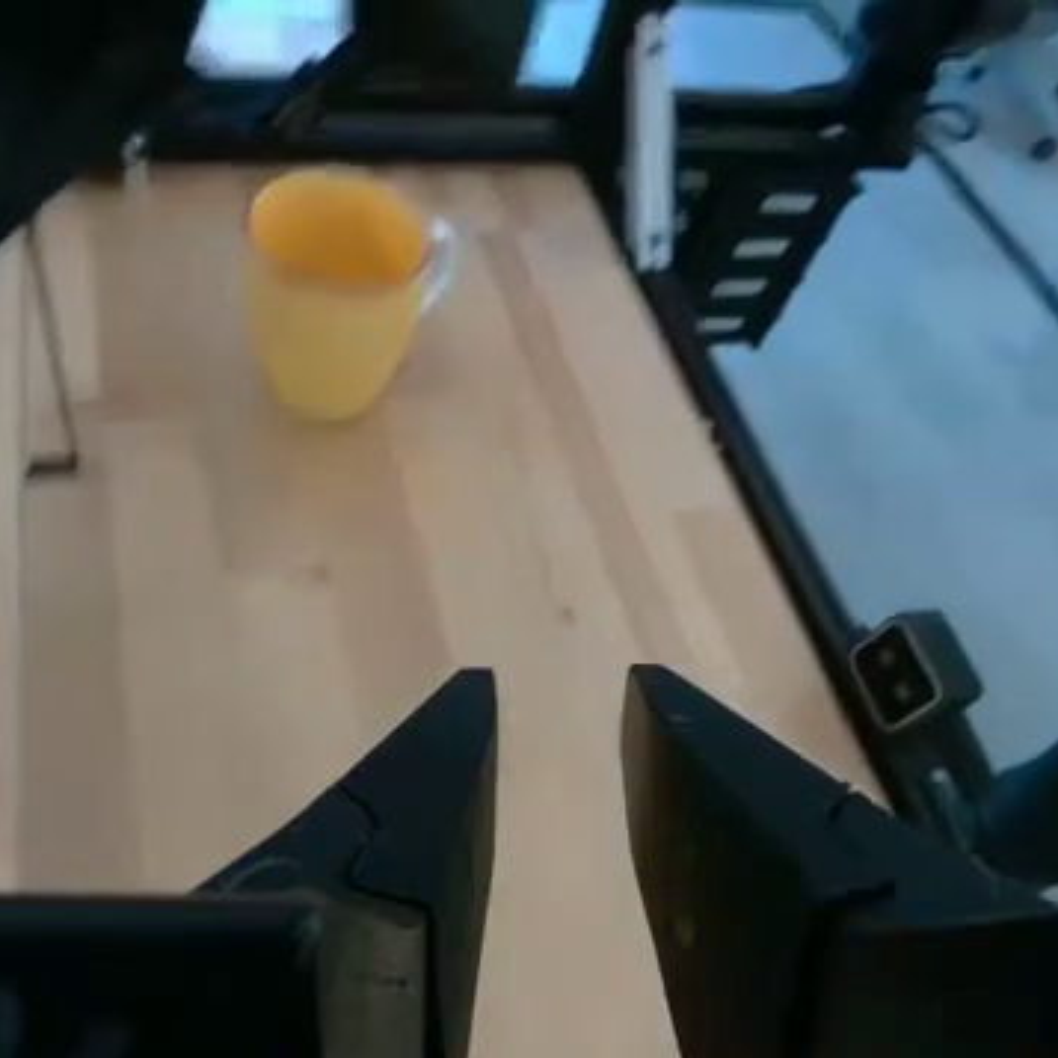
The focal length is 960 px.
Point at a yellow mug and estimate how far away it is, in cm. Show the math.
Pixel: (354, 256)
Edges: (268, 377), (387, 186)
Span in the image = sqrt((387 - 268)^2 + (377 - 186)^2) = 225 px
Actual span ≈ 11.2 cm
Distance = focal length * actual span / span in the image = 960 * 11.2 / 225 = 47.8 cm
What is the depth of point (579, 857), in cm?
40.9
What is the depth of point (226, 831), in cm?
38.8
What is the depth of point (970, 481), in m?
1.824
